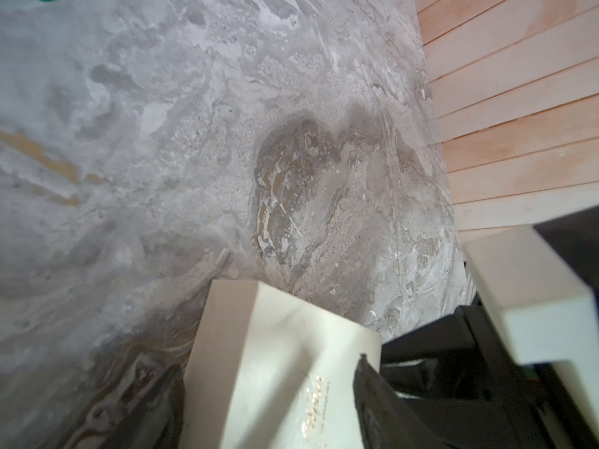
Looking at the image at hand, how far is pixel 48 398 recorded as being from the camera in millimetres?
64

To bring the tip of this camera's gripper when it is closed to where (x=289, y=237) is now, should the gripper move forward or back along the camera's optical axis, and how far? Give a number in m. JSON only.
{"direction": "forward", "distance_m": 0.060}

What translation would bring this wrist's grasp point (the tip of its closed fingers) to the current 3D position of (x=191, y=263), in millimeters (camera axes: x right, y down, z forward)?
(-35, -36, 9)

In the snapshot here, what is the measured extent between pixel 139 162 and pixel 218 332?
2.67 inches

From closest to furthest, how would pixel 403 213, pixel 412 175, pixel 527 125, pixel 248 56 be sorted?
1. pixel 248 56
2. pixel 403 213
3. pixel 412 175
4. pixel 527 125

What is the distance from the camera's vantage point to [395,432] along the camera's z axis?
6.8cm

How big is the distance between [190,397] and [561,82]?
2.187 ft

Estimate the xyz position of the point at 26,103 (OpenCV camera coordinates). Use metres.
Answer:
(-0.082, -0.034, 0.067)

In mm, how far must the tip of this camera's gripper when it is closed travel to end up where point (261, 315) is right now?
23

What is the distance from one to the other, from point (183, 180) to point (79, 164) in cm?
3.6

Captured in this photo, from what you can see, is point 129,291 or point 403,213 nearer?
point 129,291

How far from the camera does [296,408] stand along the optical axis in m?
0.09

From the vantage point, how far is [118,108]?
86 millimetres

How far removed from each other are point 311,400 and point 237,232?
0.07 m

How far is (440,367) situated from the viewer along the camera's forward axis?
0.15m

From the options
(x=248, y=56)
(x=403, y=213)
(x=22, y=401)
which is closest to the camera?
(x=22, y=401)

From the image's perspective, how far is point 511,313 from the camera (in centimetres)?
8.7

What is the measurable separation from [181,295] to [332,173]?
14.1 cm

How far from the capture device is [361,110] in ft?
0.83

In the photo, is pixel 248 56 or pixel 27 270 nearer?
pixel 27 270

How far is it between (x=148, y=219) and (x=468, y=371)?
18.0 cm

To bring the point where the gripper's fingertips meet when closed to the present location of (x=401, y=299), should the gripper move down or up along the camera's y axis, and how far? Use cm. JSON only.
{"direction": "down", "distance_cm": 2.4}

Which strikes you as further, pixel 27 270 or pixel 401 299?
pixel 401 299

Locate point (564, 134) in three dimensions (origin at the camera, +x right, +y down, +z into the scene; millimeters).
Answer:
(452, -146, 498)

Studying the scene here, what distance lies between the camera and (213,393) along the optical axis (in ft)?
0.26

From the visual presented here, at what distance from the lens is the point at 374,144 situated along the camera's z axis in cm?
27.0

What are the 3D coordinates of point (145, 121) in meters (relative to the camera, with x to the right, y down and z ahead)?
(-0.061, -0.038, 0.094)
